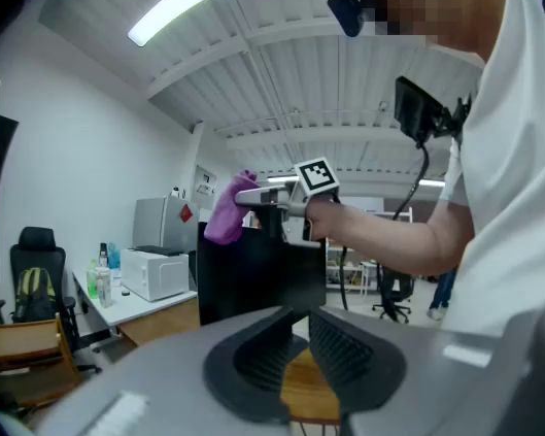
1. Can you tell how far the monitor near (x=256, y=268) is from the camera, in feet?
about 1.4 feet
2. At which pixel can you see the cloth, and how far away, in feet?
(x=227, y=208), 0.9 feet
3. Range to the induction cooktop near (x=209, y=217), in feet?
not in this picture
